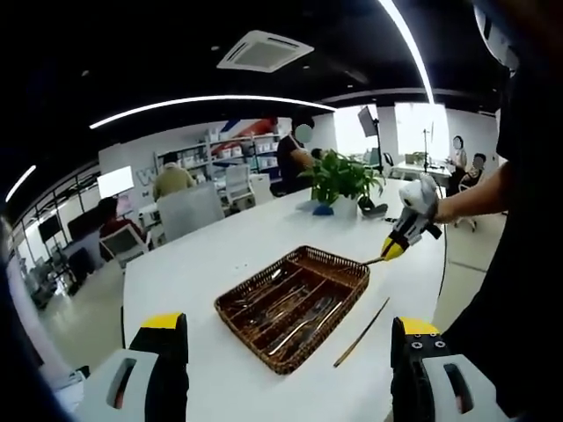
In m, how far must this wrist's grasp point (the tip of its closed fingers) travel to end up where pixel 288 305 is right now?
0.351

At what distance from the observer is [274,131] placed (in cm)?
600.6

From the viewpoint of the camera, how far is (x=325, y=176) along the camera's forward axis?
0.832 metres

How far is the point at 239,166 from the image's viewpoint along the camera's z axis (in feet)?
9.022

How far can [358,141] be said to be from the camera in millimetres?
5178

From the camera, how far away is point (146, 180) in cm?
389.1

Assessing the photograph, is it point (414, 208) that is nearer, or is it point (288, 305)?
point (414, 208)

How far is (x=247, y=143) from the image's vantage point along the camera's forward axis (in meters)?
3.710

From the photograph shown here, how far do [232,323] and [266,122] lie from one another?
6.726 m

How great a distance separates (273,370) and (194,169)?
5600 mm

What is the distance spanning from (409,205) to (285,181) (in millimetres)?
1548

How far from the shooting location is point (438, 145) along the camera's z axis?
330.1 cm

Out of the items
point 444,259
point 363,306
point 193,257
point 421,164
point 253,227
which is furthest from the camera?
point 421,164

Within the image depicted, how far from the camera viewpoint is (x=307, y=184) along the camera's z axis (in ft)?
5.655

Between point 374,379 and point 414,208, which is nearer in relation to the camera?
point 374,379

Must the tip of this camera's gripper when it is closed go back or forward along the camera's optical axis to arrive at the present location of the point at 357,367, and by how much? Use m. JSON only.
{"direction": "forward", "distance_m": 0.143}

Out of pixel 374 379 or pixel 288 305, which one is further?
pixel 288 305

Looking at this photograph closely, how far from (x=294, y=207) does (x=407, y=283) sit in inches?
33.95

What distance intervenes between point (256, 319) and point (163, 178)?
2240 millimetres

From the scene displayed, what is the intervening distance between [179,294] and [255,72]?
12.499 ft

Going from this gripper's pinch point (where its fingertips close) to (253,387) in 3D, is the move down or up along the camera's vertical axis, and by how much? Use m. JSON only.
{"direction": "down", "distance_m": 0.245}

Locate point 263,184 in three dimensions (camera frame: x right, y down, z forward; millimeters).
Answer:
(-530, -824, 3280)

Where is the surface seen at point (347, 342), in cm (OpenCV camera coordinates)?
(11.5, 23.6, 32.6)

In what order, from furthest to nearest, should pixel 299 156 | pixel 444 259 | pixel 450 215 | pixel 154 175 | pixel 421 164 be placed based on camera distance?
pixel 154 175 → pixel 421 164 → pixel 299 156 → pixel 444 259 → pixel 450 215

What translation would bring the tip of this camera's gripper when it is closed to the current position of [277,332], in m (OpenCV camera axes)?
(-0.030, 0.172, 0.233)

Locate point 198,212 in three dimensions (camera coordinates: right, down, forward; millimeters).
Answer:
(-649, -119, 1162)

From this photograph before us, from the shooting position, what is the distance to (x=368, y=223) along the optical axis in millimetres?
834
